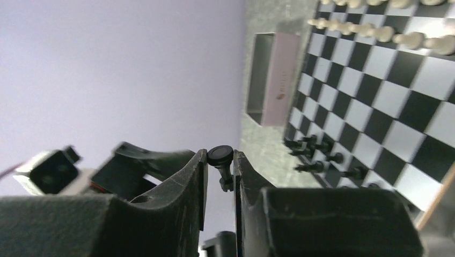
**Question:** the board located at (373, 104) less than 8.9 cm from the end effector fingertips
**Answer:** no

